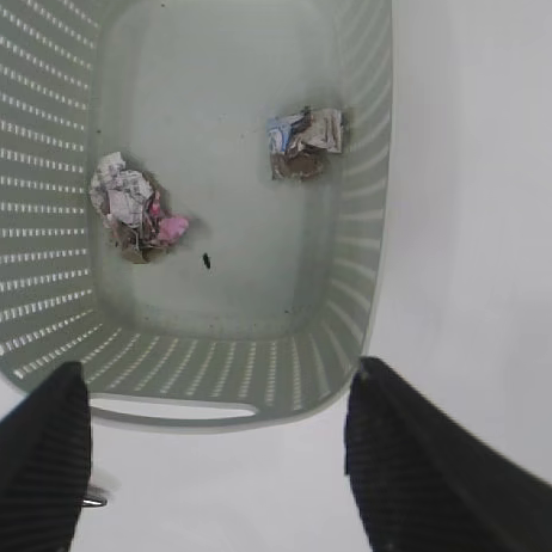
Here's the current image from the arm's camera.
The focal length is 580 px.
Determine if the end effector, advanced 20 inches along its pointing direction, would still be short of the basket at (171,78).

No.

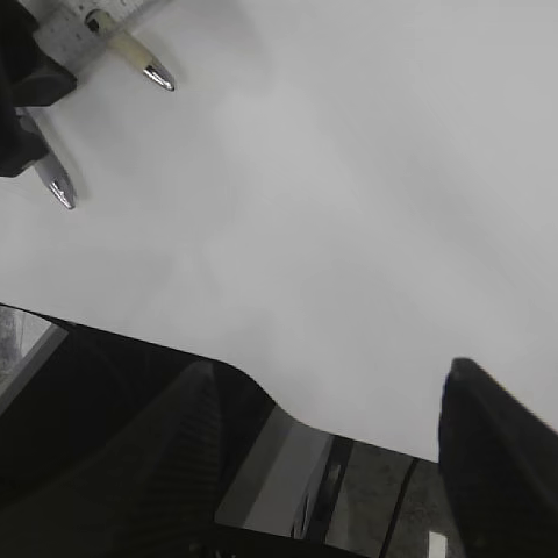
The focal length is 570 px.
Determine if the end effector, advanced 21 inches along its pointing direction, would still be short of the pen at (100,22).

No.

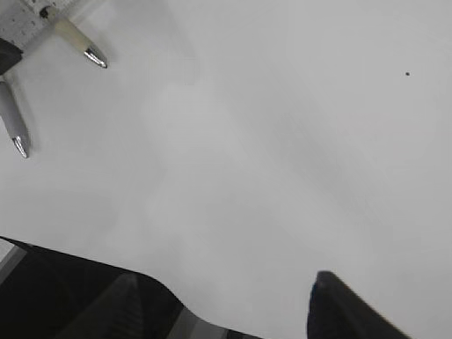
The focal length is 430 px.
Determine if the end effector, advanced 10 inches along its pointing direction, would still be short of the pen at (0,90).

No.

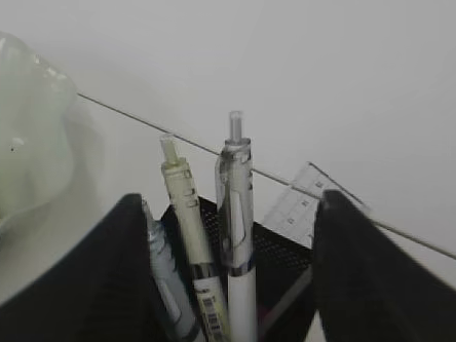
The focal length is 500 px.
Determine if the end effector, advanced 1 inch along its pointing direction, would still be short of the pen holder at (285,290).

Yes.

